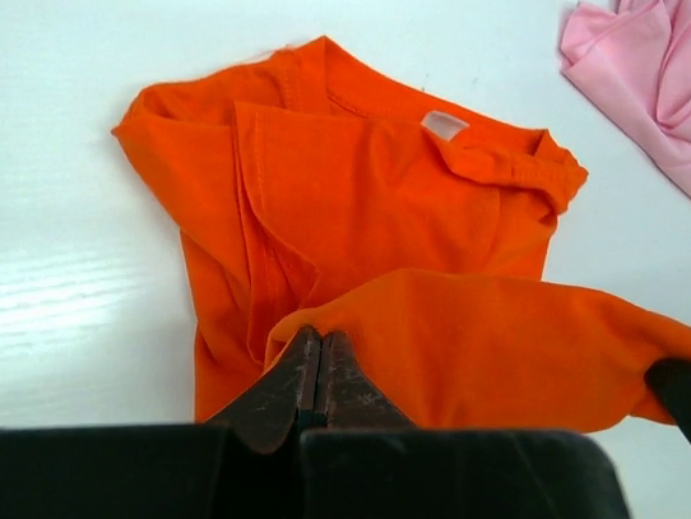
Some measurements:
Is distance camera to point (375, 411) smaller than 100 millimetres? True or false?
Answer: True.
Is distance camera to point (445, 50) smaller than 600 millimetres? True or false?
Answer: True.
Is distance camera to point (673, 444) smaller than 800 millimetres? True or false?
Answer: True.
Is distance camera to point (282, 268) smaller than 130 millimetres? True or false?
Answer: False.
Is distance camera to point (61, 378) smaller than 400 millimetres? True or false?
Answer: True.
Is distance camera to point (58, 162) smaller than 500 millimetres? True or false?
Answer: True.
Looking at this photo, what's the depth of point (321, 86)? Use a full sentence.
Answer: From where the picture was taken, point (321, 86) is about 298 millimetres away.
